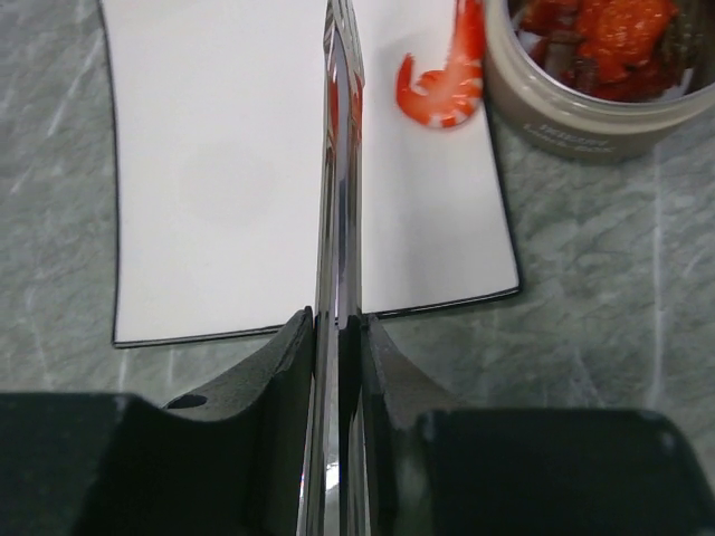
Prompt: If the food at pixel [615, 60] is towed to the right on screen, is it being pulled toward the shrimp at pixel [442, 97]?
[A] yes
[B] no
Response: [B]

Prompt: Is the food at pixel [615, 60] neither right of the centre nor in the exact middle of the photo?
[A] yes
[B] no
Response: [B]

